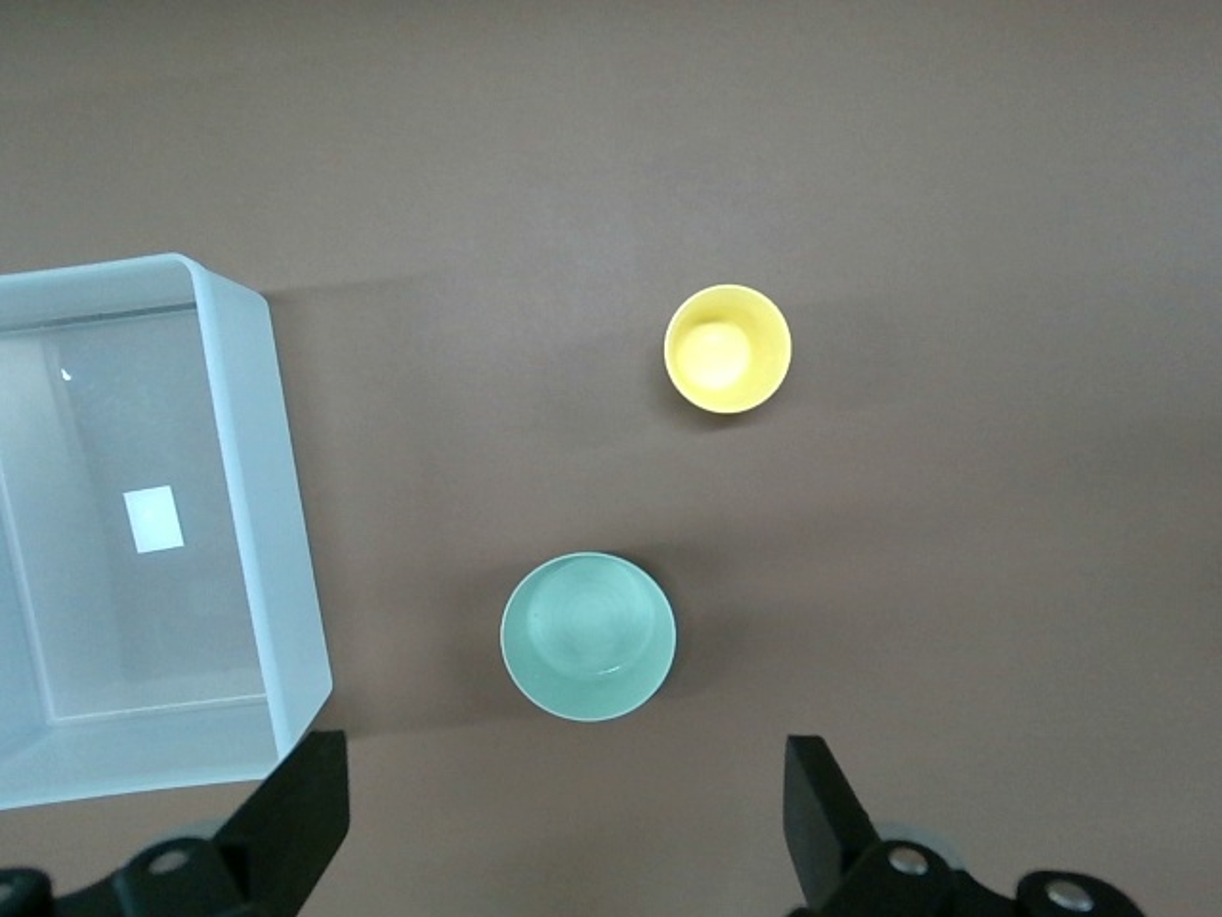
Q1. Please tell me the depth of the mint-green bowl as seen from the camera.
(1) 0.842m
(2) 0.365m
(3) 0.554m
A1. 3

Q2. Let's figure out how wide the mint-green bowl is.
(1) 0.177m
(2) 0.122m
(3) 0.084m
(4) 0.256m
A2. 2

